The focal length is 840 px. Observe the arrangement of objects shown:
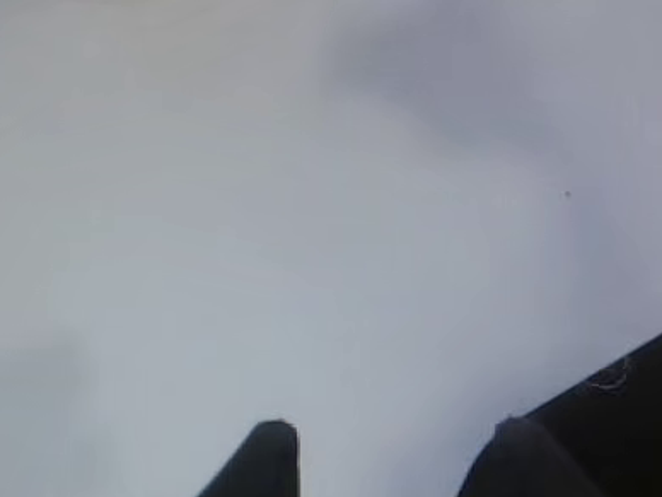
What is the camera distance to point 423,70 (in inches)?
13.58

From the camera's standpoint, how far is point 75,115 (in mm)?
346

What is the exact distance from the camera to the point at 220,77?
34.6 cm

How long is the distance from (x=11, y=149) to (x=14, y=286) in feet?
0.179

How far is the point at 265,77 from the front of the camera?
0.346 metres

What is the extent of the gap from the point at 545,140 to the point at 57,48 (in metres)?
0.201

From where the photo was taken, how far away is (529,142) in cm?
34.1

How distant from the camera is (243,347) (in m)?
0.335

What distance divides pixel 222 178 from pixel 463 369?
12.4 cm

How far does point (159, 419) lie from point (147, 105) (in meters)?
0.126

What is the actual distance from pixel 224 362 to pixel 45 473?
0.261ft

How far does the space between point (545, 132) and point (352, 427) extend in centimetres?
14.3

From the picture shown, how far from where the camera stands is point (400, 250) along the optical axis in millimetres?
338

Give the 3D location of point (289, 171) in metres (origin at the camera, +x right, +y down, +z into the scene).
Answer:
(-0.017, -0.031, 0.342)

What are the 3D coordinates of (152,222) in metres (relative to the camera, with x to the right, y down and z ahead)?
(-0.071, -0.010, 0.341)

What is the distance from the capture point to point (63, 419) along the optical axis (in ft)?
1.094

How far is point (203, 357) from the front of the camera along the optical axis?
335 mm

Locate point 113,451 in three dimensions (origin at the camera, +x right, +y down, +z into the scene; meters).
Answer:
(-0.084, 0.079, 0.332)
